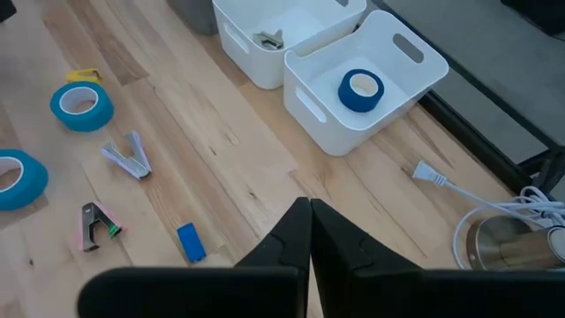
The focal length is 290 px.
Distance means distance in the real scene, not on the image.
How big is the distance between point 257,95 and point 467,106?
5.307 feet

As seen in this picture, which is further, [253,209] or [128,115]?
[128,115]

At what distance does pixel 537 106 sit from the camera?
1.686 metres

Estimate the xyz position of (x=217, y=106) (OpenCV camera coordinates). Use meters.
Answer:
(-0.092, -0.074, 0.399)

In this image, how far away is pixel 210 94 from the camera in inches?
16.00

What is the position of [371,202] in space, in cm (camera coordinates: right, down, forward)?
(11.1, 5.4, 36.3)

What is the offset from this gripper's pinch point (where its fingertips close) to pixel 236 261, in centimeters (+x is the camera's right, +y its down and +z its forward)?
(-6.2, 9.1, 20.2)

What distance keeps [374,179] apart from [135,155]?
0.983ft

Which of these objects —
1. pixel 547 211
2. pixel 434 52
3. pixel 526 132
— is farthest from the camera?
pixel 526 132

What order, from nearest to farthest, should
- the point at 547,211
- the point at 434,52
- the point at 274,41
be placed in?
the point at 547,211, the point at 434,52, the point at 274,41

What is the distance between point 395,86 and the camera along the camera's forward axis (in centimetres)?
45.3

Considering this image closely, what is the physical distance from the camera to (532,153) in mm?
1509

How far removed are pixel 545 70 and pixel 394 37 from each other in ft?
7.011

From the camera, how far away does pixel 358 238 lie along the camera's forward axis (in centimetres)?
7.1

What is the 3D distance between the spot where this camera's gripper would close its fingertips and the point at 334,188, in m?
0.263

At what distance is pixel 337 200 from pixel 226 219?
0.137 metres

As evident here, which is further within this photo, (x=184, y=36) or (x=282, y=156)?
(x=184, y=36)

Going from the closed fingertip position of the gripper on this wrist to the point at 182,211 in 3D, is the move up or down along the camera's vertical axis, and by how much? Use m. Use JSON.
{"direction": "down", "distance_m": 0.041}

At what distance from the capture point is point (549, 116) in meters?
1.659

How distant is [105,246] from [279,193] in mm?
197

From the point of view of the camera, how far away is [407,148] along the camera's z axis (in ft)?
1.339

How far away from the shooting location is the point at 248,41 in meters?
0.356

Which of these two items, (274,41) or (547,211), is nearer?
(547,211)

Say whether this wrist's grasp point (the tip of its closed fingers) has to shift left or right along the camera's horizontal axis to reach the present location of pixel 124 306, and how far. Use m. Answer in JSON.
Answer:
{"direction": "left", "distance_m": 0.030}

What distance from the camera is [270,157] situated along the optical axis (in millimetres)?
374

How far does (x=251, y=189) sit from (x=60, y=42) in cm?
35.5

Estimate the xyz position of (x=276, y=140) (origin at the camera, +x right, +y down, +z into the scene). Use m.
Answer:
(-0.009, -0.026, 0.388)
